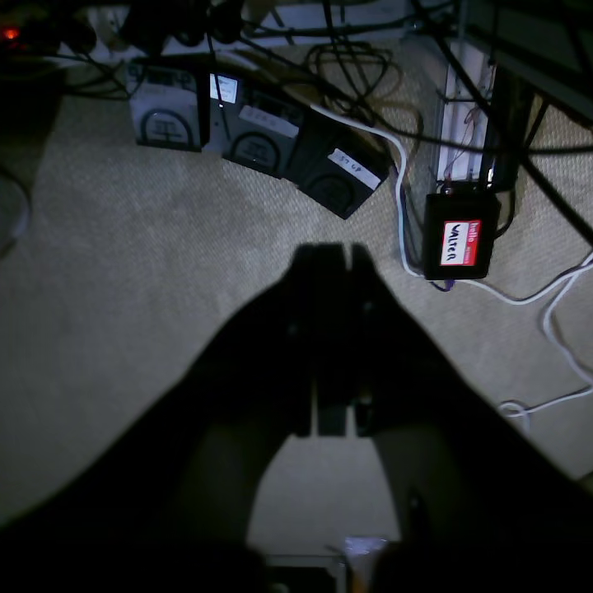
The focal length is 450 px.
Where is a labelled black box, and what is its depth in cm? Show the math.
Location: (460, 239)
Edges: (456, 278), (464, 184)
Apparent span = √((464 − 456)² + (278 − 184)²) = 94 px
Physical span ≈ 12.3 cm
Depth = focal length × physical span / apparent span = 450 × 12.3 / 94 = 58.9 cm
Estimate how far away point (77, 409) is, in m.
0.862
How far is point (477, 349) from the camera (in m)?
0.799
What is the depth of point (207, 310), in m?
0.718
